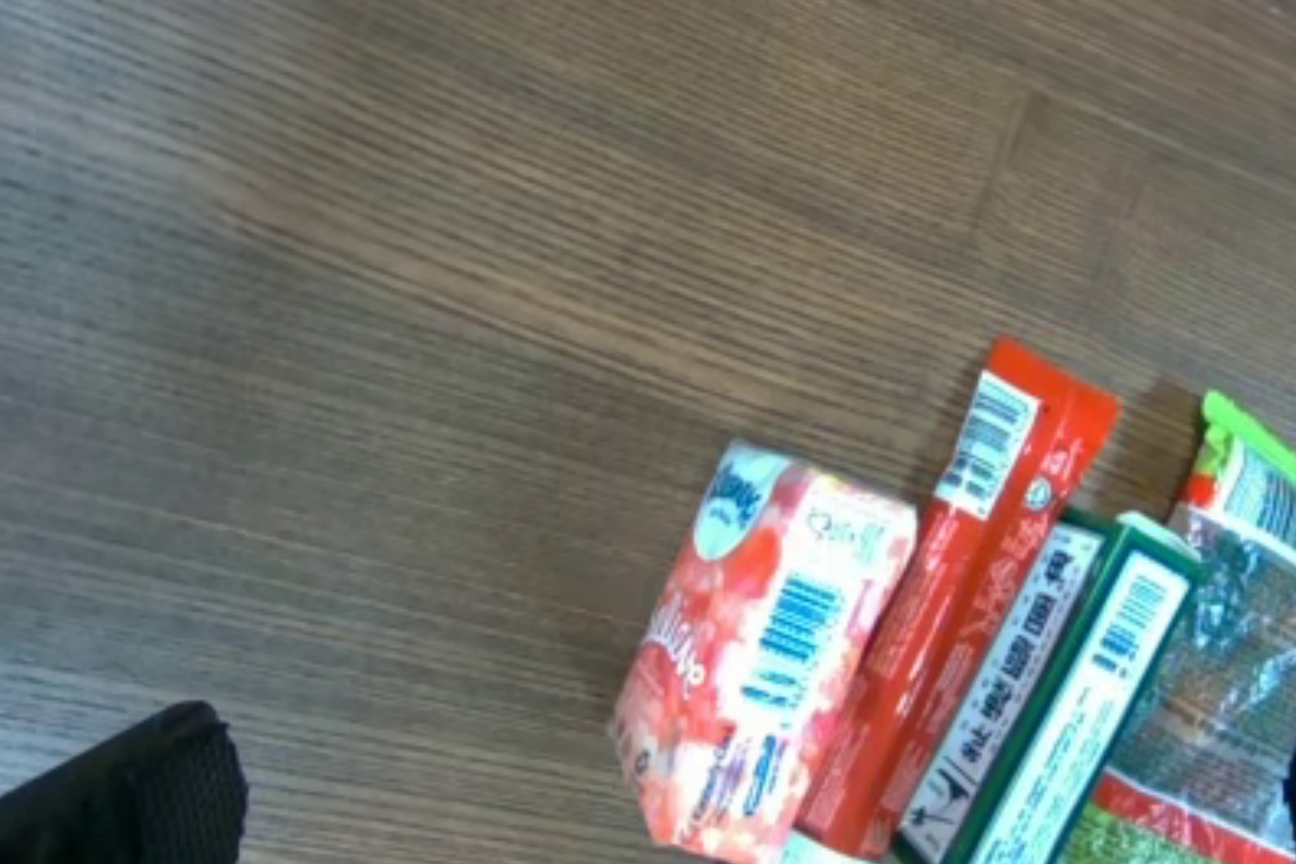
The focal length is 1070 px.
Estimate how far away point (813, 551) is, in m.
0.19
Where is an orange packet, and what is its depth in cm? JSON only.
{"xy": [803, 541], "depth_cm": 19.2}
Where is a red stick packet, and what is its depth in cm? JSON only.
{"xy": [1042, 417], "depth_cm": 25.4}
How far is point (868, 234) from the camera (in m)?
0.25
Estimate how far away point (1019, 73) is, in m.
0.26
